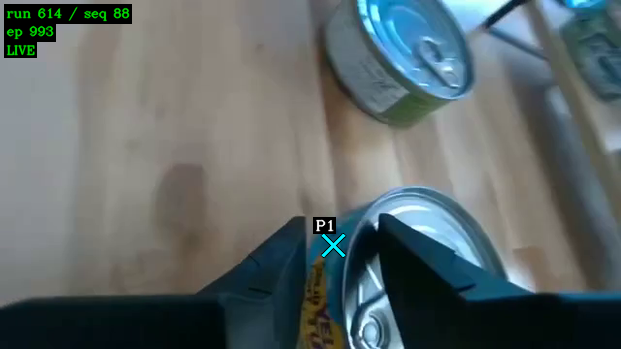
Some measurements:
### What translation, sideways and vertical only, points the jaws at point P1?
Left: 5 mm; down: 3 mm.

